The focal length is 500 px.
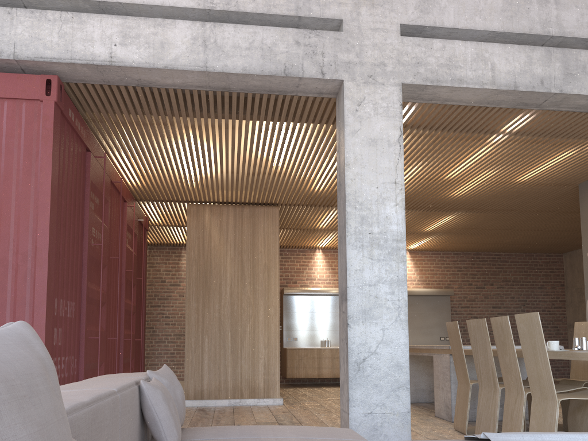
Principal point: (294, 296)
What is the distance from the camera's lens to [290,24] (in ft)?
14.8

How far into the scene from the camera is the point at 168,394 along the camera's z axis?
239cm

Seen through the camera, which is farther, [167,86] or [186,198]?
[186,198]

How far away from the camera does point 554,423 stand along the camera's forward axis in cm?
373

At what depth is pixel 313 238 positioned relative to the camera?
36.2ft

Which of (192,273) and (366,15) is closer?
(366,15)

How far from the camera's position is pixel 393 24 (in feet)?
14.8

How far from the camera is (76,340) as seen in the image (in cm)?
490

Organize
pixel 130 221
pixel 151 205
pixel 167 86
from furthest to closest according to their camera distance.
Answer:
pixel 151 205 → pixel 130 221 → pixel 167 86

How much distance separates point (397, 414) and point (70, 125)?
3.92m

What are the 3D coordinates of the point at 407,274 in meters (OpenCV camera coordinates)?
(2.85, -0.55, 12.58)

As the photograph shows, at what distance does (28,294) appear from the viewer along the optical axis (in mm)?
4027

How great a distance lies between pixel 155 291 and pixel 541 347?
9.44m

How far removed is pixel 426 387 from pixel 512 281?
627 cm

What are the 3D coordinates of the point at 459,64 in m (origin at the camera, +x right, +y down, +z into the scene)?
(1.49, -2.10, 4.56)

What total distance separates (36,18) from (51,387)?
4529 mm

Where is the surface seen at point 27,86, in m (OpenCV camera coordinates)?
(-2.19, -1.73, 4.15)

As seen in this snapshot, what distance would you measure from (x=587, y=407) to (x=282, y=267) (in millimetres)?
8483

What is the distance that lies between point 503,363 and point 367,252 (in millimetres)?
1610

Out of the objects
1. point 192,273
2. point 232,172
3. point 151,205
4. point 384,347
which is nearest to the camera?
point 384,347

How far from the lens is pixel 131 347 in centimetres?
693

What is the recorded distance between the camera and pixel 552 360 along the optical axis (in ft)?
42.2

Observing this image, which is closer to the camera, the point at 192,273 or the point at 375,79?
the point at 375,79
